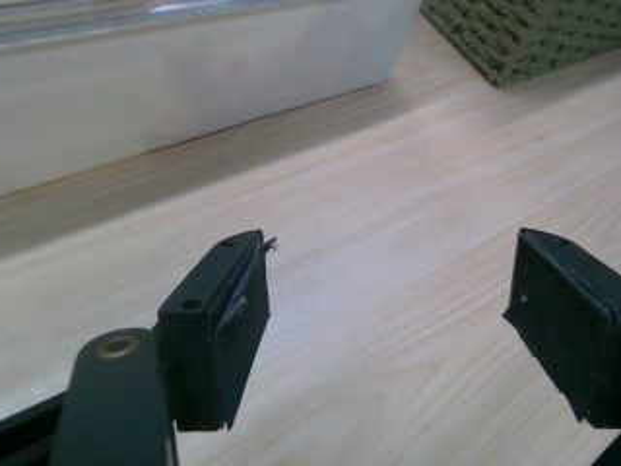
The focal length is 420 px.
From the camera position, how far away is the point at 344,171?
23.5 centimetres

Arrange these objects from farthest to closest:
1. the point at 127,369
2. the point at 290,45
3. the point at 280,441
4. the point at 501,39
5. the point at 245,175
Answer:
the point at 501,39, the point at 245,175, the point at 290,45, the point at 280,441, the point at 127,369

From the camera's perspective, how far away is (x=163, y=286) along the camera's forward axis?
189 mm

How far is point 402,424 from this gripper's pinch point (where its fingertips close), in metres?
0.095

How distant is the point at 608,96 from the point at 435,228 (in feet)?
0.715

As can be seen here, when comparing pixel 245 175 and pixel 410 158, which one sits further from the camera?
pixel 410 158

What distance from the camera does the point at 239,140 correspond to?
23.4cm

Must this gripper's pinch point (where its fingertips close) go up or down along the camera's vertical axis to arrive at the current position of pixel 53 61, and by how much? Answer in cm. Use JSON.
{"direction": "up", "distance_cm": 6.7}

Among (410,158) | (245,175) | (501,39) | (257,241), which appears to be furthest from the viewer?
(501,39)

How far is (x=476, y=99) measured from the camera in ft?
0.932

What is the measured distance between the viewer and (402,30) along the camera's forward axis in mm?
236

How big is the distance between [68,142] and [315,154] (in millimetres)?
117

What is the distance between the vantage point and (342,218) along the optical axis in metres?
0.219

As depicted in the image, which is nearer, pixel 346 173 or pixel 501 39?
pixel 346 173

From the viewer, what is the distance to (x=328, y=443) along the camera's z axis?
0.165 m

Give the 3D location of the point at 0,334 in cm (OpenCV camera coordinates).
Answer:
(-11.8, 3.9, 17.2)

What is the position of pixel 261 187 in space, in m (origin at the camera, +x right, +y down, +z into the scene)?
(-0.025, -0.024, 0.221)

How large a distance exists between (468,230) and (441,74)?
0.129 meters

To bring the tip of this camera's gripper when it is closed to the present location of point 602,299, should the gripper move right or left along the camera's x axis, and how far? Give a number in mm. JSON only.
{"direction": "right", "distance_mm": 28}

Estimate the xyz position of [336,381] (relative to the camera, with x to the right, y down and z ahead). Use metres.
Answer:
(0.011, 0.063, 0.177)

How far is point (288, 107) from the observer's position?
0.245 meters

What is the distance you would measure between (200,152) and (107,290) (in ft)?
0.273

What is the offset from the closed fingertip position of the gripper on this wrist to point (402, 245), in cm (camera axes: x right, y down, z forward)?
(2.8, -0.1, 10.3)

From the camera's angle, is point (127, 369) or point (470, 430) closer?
point (127, 369)

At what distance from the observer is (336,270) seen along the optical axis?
204 millimetres

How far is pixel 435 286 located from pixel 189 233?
122 millimetres

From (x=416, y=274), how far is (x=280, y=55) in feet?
0.416
